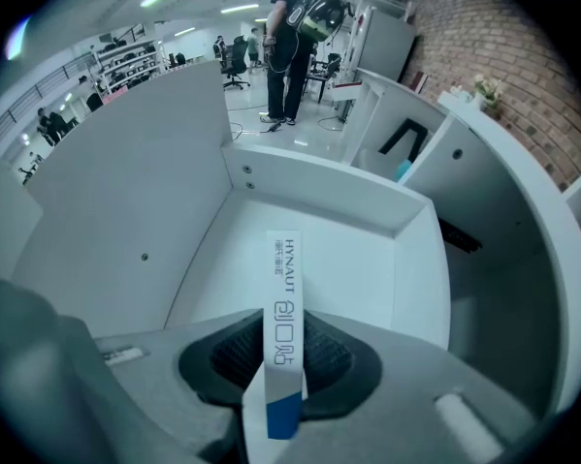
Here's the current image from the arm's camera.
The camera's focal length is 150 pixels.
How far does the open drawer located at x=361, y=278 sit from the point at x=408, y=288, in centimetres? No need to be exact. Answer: That's roughly 7 centimetres.
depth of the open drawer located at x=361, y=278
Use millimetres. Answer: Roughly 191 millimetres.
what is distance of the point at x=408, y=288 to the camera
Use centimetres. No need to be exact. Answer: It's 16 centimetres away.
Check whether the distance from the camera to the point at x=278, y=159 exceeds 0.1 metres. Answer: yes
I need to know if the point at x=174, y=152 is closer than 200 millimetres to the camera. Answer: yes
